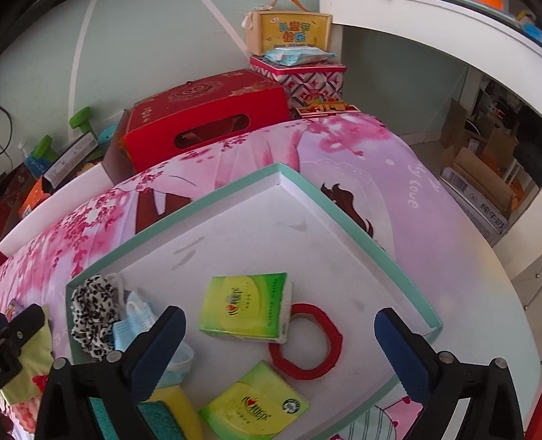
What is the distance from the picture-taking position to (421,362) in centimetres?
5.5

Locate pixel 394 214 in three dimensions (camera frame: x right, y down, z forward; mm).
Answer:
(135, -9, 225)

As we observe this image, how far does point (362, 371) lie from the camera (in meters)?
0.134

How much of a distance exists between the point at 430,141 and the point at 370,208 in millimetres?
1395

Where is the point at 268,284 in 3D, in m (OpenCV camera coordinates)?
(-0.002, 0.044, 0.151)

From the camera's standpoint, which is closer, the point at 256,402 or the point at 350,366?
the point at 256,402

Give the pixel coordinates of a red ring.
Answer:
[307, 343]

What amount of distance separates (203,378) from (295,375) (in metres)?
0.074

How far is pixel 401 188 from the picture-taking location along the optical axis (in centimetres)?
25.0

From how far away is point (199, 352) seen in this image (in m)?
0.155

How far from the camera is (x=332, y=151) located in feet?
0.985

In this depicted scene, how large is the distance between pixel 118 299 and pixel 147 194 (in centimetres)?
15.8

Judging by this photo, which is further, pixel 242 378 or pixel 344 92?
pixel 344 92

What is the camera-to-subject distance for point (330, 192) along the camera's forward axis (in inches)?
9.81

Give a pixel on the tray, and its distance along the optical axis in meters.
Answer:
[311,247], 0.210 meters

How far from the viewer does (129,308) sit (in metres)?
0.159

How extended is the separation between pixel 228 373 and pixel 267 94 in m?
0.459

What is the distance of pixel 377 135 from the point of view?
0.325 meters

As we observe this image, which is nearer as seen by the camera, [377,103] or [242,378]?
[242,378]
